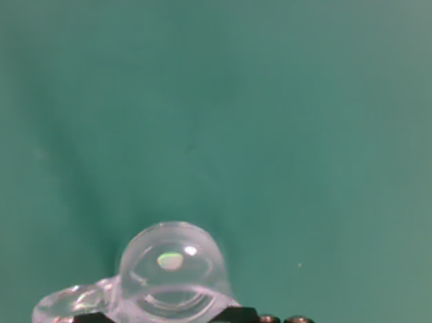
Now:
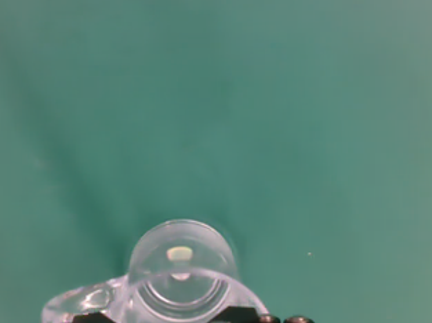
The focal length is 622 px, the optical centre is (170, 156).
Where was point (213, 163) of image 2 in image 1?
[216, 169]
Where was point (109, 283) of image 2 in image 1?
[101, 284]
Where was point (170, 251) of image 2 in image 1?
[166, 255]
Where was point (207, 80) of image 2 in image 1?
[218, 86]
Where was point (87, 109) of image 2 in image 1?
[94, 105]
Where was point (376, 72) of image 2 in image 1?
[387, 92]
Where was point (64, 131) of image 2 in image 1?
[68, 125]
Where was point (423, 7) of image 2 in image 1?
out of view
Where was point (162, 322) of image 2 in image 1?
out of view
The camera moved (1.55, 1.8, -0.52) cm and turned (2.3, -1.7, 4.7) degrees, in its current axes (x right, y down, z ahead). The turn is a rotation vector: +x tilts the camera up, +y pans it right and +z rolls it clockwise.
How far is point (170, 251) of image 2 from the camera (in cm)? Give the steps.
Same point in image 1: (166, 255)
Lens distortion: small
Without the rotation = (166, 255) rotated by (-2.3, 1.7, -4.7) degrees = (194, 280)
Parallax in y = 280 - 251 = 29 px
Pixels from centre = 280 - 156 = 124 px
Depth = (focal length * move down - pixels from centre * move ahead) / parallax = (622 * 1.8 - 124 * (-0.52)) / 29 = (1119.6 - (-64.48)) / 29 = 1184.08 / 29 = 40.8 cm
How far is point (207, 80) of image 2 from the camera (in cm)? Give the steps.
Same point in image 1: (218, 86)
Lens distortion: small
Without the rotation = (218, 86) rotated by (-2.3, 1.7, -4.7) degrees = (231, 107)
Parallax in y = 107 - 80 = 27 px
Pixels from centre = 107 - 156 = -49 px
Depth = (focal length * move down - pixels from centre * move ahead) / parallax = (622 * 1.8 - (-49) * (-0.52)) / 27 = (1119.6 - 25.48) / 27 = 1094.12 / 27 = 40.5 cm
